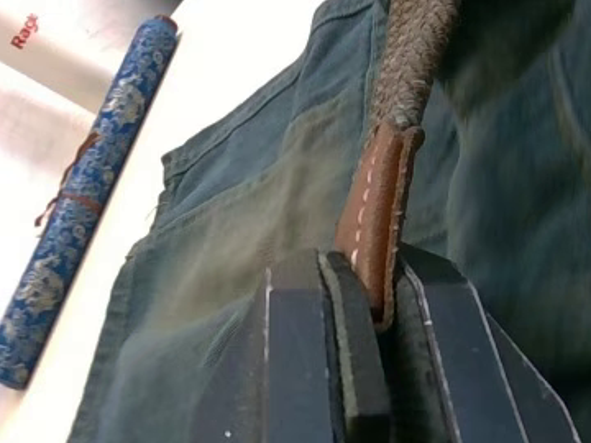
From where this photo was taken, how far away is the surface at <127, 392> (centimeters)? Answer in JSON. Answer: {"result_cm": 32.8}
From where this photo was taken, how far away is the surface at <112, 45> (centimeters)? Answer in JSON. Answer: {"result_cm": 83.1}
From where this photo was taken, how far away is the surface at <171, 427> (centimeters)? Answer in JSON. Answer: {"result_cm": 26.6}
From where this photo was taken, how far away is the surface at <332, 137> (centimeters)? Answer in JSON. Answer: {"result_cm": 27.8}
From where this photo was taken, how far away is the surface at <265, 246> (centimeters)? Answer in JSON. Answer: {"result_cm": 27.6}
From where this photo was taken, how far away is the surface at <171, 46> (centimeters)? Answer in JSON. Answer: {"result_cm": 68.0}
